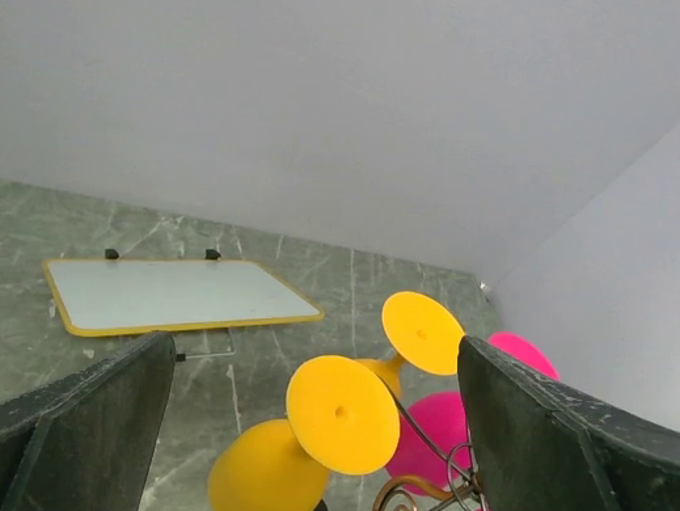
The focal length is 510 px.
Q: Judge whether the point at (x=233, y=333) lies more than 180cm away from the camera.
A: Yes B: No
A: B: No
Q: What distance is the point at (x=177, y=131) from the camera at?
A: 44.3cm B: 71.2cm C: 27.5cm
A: B: 71.2cm
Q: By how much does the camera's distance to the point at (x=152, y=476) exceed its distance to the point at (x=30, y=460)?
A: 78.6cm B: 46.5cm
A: B: 46.5cm
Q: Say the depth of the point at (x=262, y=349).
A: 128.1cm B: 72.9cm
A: B: 72.9cm
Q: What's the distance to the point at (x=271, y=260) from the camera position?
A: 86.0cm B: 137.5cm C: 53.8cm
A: A: 86.0cm
